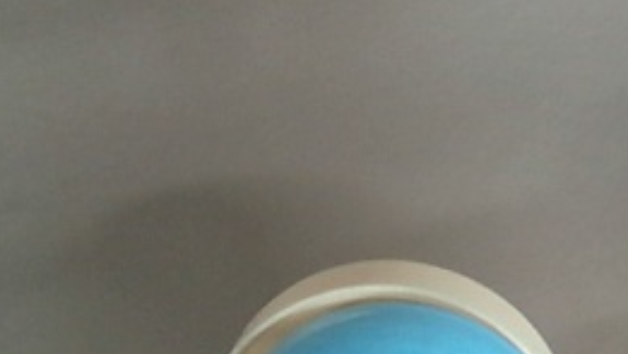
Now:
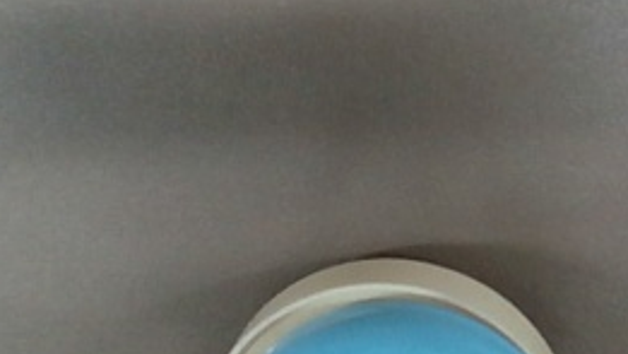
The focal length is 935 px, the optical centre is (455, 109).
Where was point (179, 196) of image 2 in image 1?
out of view
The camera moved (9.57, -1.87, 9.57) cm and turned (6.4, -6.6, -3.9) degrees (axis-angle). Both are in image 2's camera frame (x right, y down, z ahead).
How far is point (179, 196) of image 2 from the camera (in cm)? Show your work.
In image 1: out of view, so can't triangulate
Depth by eye ≈ 16.7 cm
